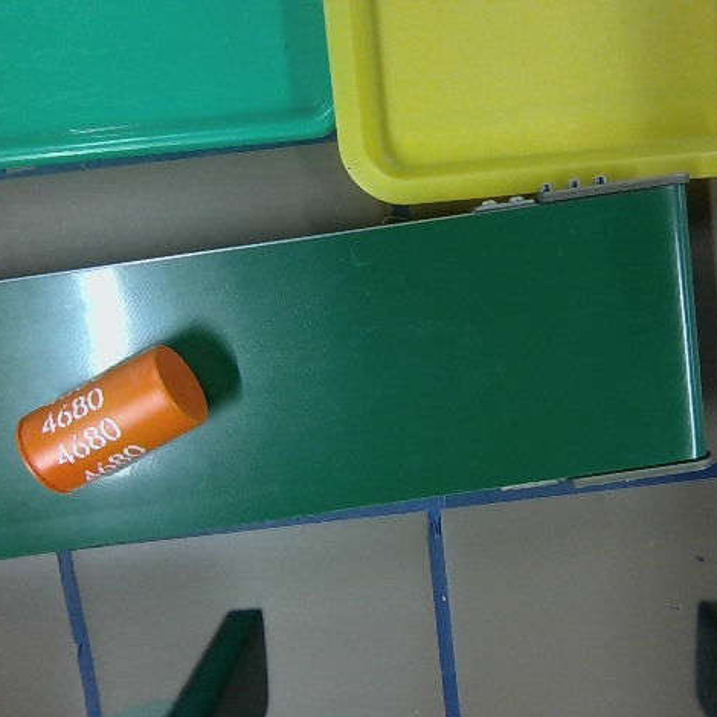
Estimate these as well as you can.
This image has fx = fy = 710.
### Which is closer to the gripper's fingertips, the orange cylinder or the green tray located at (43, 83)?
The orange cylinder

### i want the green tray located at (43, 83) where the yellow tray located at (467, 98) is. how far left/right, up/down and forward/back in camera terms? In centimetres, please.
25.1 cm right, 0.6 cm down, 0.9 cm forward

